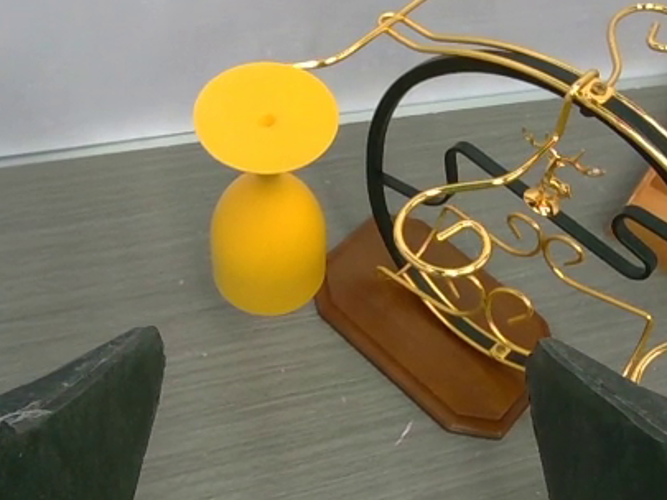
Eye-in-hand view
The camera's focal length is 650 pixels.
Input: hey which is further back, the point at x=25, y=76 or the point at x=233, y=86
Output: The point at x=25, y=76, I'd say.
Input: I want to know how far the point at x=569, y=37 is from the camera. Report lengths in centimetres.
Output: The camera is 68.7 centimeters from the point at x=569, y=37.
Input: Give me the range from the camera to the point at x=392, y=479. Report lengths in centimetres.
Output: About 49.5 centimeters from the camera.
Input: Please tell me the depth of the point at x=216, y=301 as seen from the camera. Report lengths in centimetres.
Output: About 56.4 centimeters.
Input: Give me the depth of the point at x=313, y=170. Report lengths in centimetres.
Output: About 64.6 centimeters from the camera.
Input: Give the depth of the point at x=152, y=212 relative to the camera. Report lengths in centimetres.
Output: Around 60.7 centimeters.
